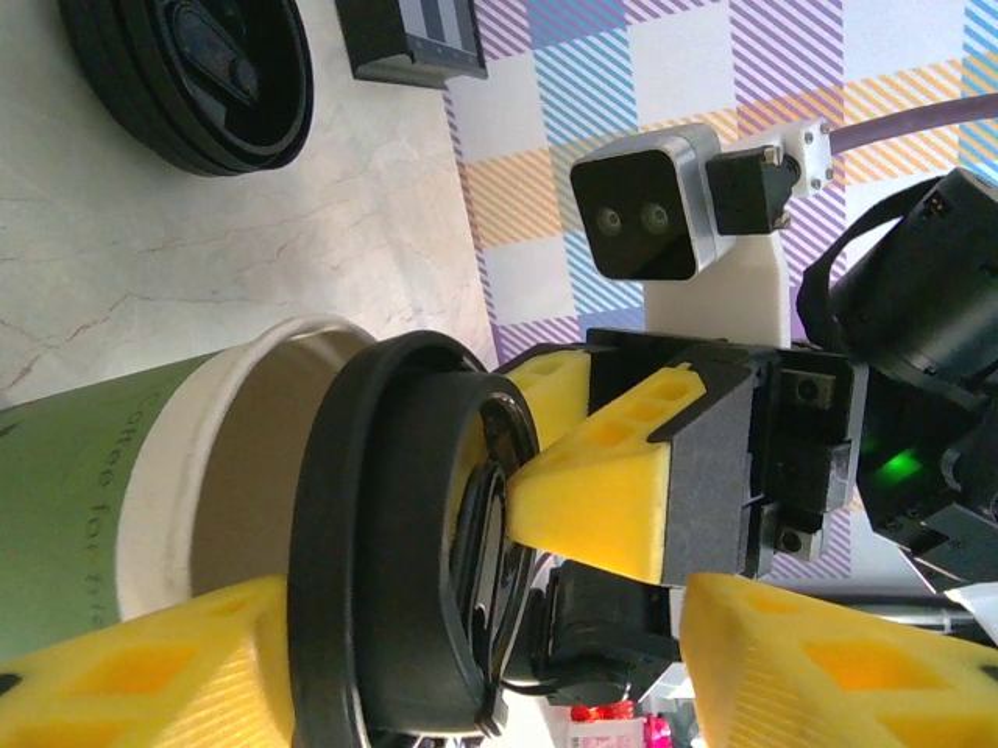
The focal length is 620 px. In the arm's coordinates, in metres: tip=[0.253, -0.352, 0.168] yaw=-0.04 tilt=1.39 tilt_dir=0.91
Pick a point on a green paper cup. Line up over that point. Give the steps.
Green paper cup: at (150, 482)
Spot straight below the gripper: (65, 624)
Error right in the picture ≈ -0.014 m, ignoring height (the point only appears right of the landing spot because of the viewpoint)
Error up in the picture ≈ 0.021 m
Picture right, in the arm's axes = (cos(yaw), sin(yaw)) = (cos(-0.04), sin(-0.04)) = (0.999, -0.040)
Picture up, in the arm's axes = (-sin(yaw), cos(yaw)) = (0.040, 0.999)
Move = error right × picture right + error up × picture up = -0.014 × (0.999, -0.040) + 0.021 × (0.040, 0.999) = (-0.013, 0.022) m
Goal = tip + move = (0.253, -0.352) + (-0.013, 0.022) = (0.240, -0.330) m
Length of the move = √((-0.013)² + 0.022²) = 0.026 m
Lined up to begin with (within 0.02 m)? 0.026 ≥ 0.02, so no
